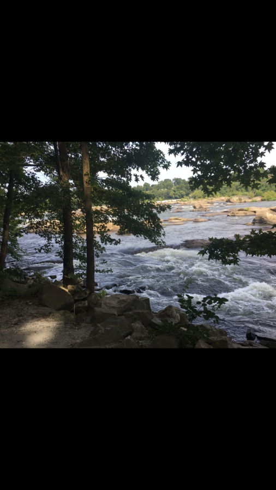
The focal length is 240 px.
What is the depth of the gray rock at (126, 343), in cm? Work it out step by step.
Endpoints: (116, 346), (138, 346)
Real size ≈ 28.6 cm
Apparent size = 138 - 116 = 22 px
Depth = focal length · real size / apparent size = 240 · 28.6 / 22 = 312.0 cm
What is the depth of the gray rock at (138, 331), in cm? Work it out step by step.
Endpoints: (139, 321), (139, 339)
Real size ≈ 30.2 cm
Apparent size = 339 - 321 = 18 px
Depth = focal length · real size / apparent size = 240 · 30.2 / 18 = 402.7 cm
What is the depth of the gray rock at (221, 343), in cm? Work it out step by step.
Endpoints: (210, 343), (232, 343)
Real size ≈ 31.4 cm
Apparent size = 232 - 210 = 22 px
Depth = focal length · real size / apparent size = 240 · 31.4 / 22 = 342.5 cm
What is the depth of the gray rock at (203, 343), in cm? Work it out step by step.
Endpoints: (194, 347), (212, 347)
Real size ≈ 22.0 cm
Apparent size = 212 - 194 = 18 px
Depth = focal length · real size / apparent size = 240 · 22.0 / 18 = 293.3 cm
